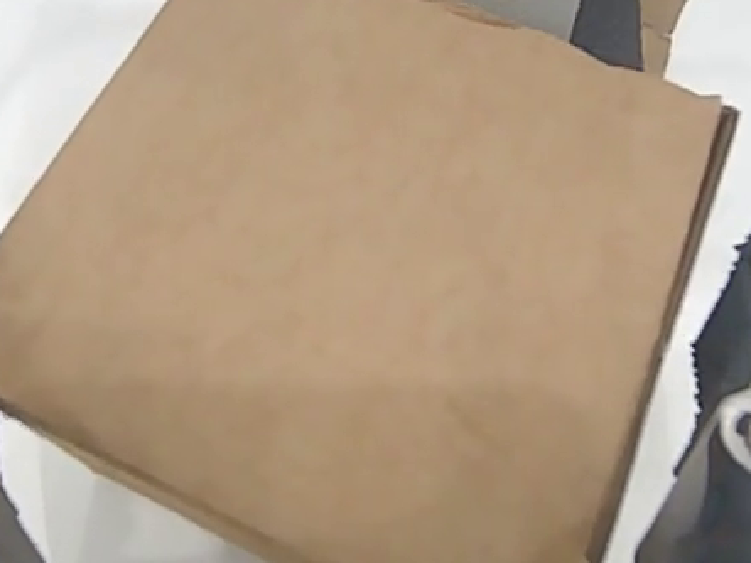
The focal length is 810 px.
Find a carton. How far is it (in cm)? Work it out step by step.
Position in the image: (355, 273)
Opposite edges: (114, 76), (659, 358)
Apparent size = √((659 − 114)² + (358 − 76)²) = 614 px
Actual size ≈ 8.2 cm
Depth = focal length × actual size ÷ apparent size = 810 × 8.2 ÷ 614 = 10.8 cm
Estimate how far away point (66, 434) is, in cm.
9.4
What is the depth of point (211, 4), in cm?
12.2
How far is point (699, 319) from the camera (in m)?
0.182
